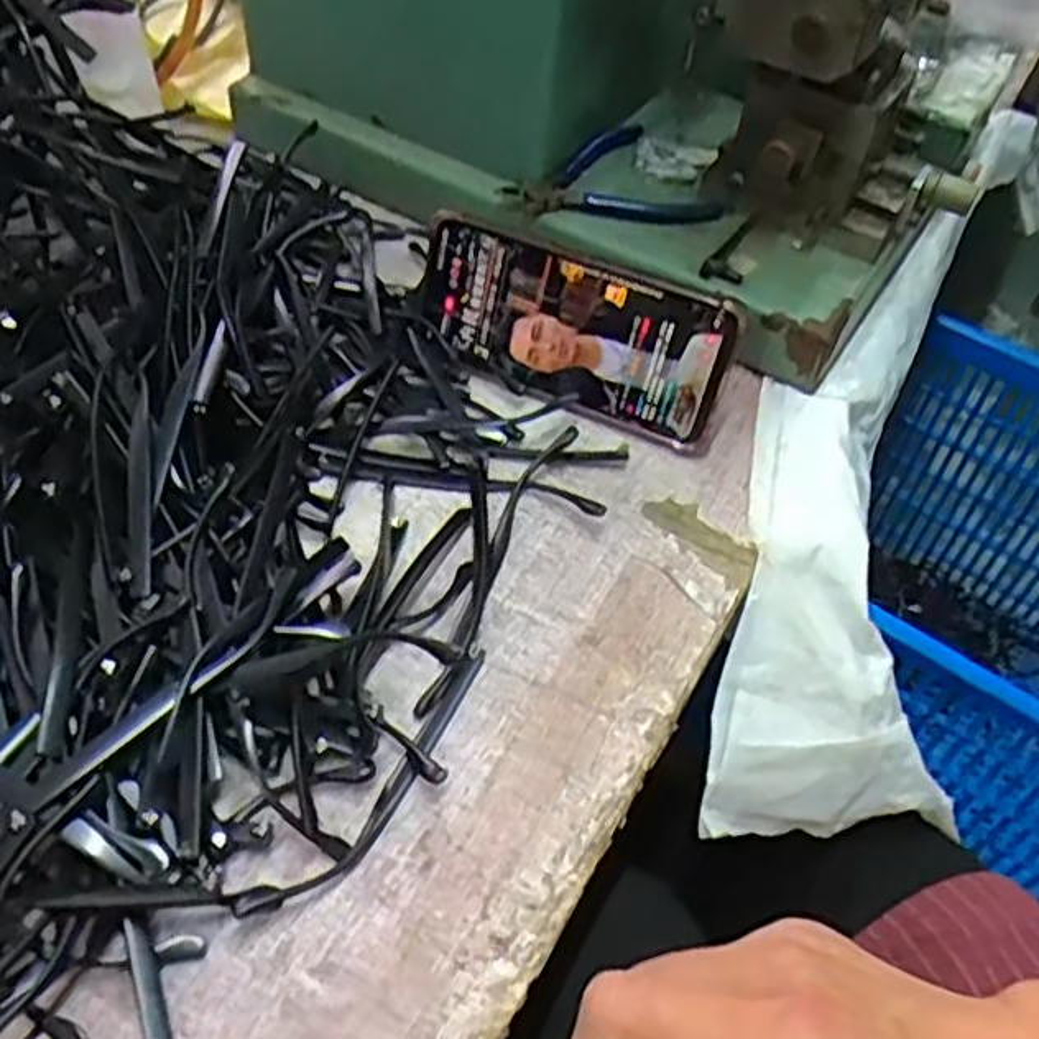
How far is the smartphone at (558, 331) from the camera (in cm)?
49.1
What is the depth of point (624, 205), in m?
0.572
